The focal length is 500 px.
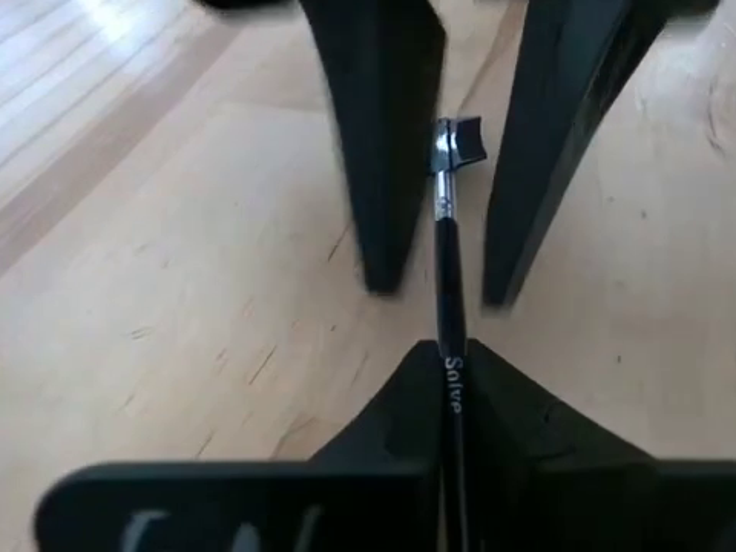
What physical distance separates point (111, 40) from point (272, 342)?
16.1cm

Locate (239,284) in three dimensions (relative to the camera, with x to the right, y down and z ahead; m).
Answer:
(-0.029, 0.002, 0.115)

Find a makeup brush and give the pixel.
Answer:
(446, 244)

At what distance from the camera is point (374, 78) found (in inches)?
3.42

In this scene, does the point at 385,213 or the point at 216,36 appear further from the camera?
the point at 216,36

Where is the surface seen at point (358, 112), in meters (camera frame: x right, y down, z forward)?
(-0.002, -0.029, 0.088)

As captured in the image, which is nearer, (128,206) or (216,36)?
(128,206)

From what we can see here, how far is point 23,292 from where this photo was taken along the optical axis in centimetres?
12.7

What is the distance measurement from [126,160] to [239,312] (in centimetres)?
7.2

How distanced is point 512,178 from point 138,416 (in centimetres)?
8.5

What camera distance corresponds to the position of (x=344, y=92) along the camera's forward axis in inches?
3.48

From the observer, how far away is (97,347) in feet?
0.372

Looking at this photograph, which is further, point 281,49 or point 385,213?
point 281,49

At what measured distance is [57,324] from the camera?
0.119 meters

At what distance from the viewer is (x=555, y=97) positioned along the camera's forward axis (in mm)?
76

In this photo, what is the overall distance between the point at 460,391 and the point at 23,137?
0.543 ft

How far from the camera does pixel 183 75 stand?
0.567 ft

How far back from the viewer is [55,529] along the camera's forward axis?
3.7 cm
